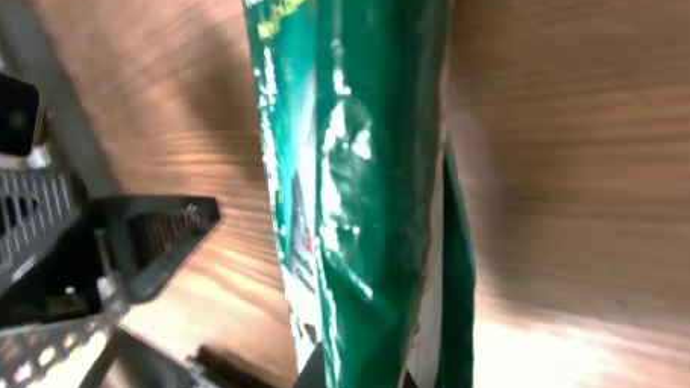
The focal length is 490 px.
Prompt: What is the distance between the surface at (226, 18) and the surface at (508, 50), measured point to point?
Response: 15 cm

Prompt: Tell me how far into the scene the surface at (508, 50) sits, measured from the camera.
Response: 15 cm

Prompt: In this image, which is closer: the surface at (619, 347) or the surface at (152, 81)?
Response: The surface at (619, 347)

Prompt: Is the surface at (11, 203) set back farther from the camera than the surface at (526, 49)? Write 1 for yes and 0 for no.
Response: 1

Prompt: Which of the surface at (61, 109) and the surface at (226, 18) is at the greater distance from the camera?
Response: The surface at (61, 109)

Prompt: From the surface at (619, 347), how far is the surface at (152, 81)?
Response: 31 cm

Prompt: How far is it from the surface at (11, 203) over to the surface at (61, 109)?
Response: 32 cm

